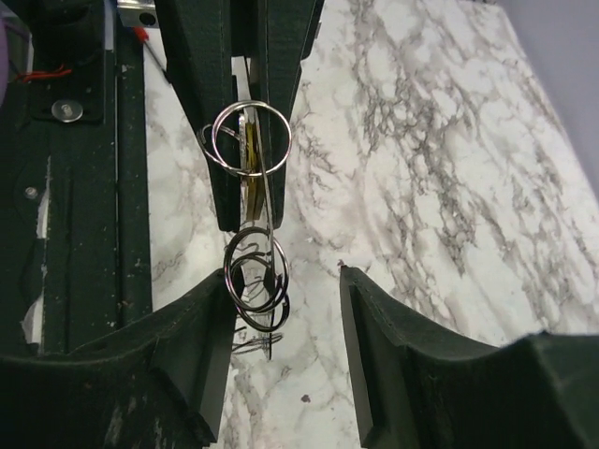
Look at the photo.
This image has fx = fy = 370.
How far off is the spot at pixel column 237, row 392 from whoever took this picture?
approximately 13.9 inches

Measured from the camera, is the spot at pixel column 215, row 325 farther than the spot at pixel column 455, row 144? Return a boolean.
false

Work out how far the spot at pixel column 79, row 30 is from the camera's viewpoint.
approximately 15.1 inches

